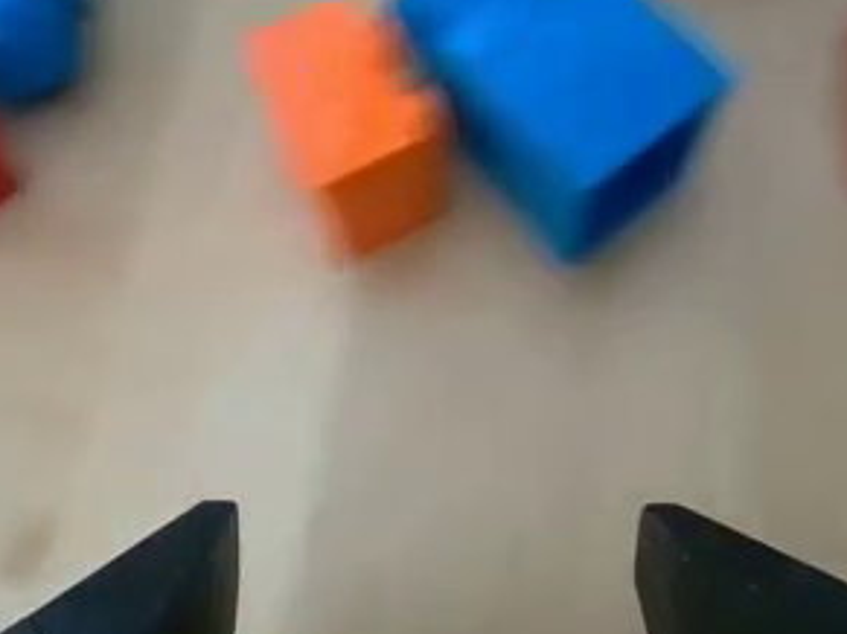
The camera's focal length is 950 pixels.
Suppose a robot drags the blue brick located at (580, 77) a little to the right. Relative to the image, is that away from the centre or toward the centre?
Away from the centre

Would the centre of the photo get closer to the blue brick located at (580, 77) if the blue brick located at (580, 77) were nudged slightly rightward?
No

